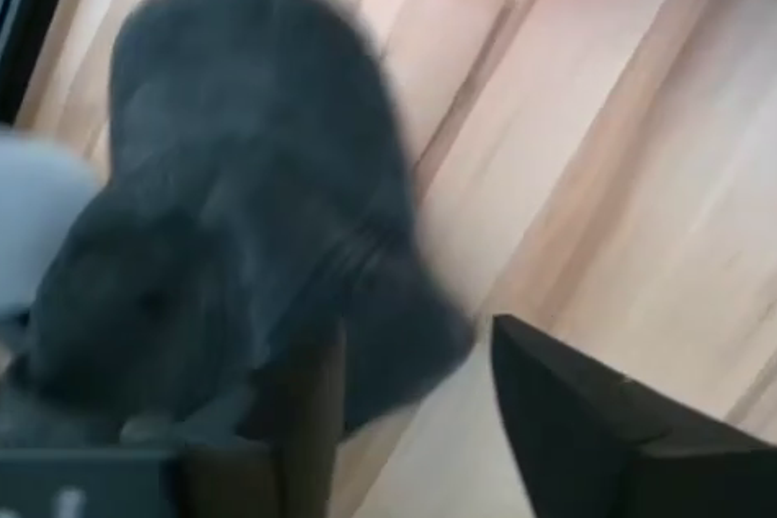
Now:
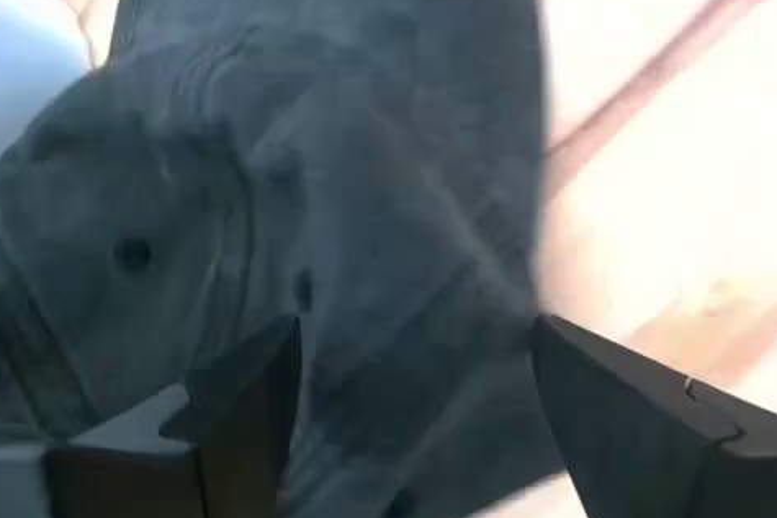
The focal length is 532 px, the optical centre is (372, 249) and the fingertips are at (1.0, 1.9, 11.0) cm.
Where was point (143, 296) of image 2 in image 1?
[164, 331]
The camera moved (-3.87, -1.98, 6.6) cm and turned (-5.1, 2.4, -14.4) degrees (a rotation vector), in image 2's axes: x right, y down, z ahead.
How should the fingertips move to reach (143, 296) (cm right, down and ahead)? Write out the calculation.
Same point in image 1: (164, 331)
Lens distortion: small
With the camera's turn undone = (164, 331) rotated by (5.1, -2.4, 14.4) degrees = (131, 227)
Shift in y = 227 − 296 = -69 px
Pixels from centre = 227 − 249 = -22 px
Depth = (focal length × move down − pixels from centre × move ahead) / shift = (532 × (-1.98) − (-22) × 6.6) / (-69) = (-1053.36 − (-145.2)) / (-69) = -908.16 / (-69) = 13.2 cm
Right of the camera = (x − centre x) × depth / focal length = (143 − 372) × 13.2 / 532 = -5.7 cm
Down from the camera = (y − centre y) × depth / focal length = (296 − 249) × 13.2 / 532 = 1.2 cm
Offset = (right, down, depth) − fingertips = (-5.7, 1.2, 13.2) − (1.0, 1.9, 11.0) = (-6.7, -0.7, 2.2) cm
Between the fingers? no
